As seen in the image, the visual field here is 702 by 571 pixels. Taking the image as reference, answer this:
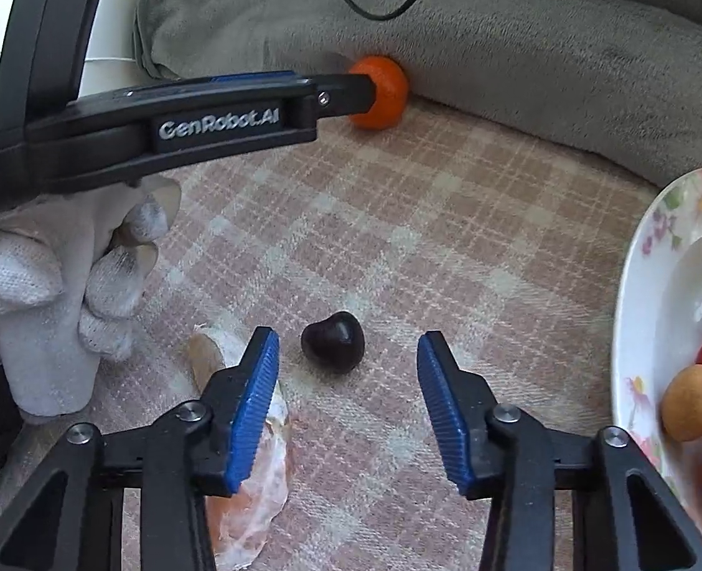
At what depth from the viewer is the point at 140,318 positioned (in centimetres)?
19.3

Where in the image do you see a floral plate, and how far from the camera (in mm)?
(653,285), 110 mm

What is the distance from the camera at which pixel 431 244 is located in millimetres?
169

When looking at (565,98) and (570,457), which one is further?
(565,98)

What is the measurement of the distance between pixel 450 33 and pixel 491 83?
0.109 ft

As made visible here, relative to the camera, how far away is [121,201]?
0.119 metres

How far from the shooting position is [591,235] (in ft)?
0.491

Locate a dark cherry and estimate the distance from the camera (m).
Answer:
(333, 341), 0.143 m

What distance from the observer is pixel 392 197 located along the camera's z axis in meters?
0.185

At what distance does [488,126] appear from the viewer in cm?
18.9

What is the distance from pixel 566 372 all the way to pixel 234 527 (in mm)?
136

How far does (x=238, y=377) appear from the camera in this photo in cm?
9.5

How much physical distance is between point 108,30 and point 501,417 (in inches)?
16.83

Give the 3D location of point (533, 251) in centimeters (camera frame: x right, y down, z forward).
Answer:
(8.0, -1.3, 15.5)

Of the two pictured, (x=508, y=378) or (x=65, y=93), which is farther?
(x=508, y=378)

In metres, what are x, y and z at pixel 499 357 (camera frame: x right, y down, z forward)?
(0.058, 0.029, 0.141)

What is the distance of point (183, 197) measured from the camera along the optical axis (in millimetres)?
225

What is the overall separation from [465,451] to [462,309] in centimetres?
8.6

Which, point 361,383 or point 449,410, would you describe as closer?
point 449,410
